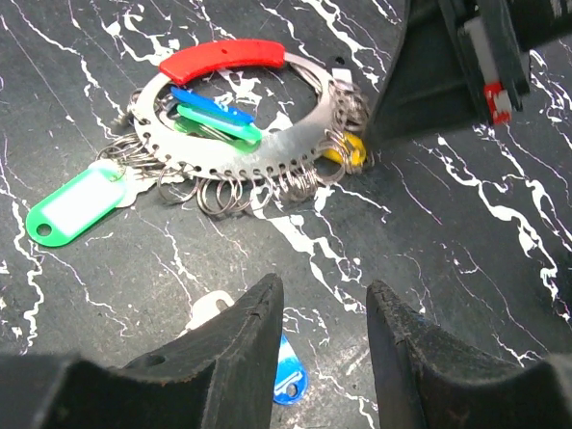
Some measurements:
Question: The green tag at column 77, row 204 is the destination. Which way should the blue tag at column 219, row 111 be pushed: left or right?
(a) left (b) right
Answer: a

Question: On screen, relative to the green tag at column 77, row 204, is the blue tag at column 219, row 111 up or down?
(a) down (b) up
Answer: b

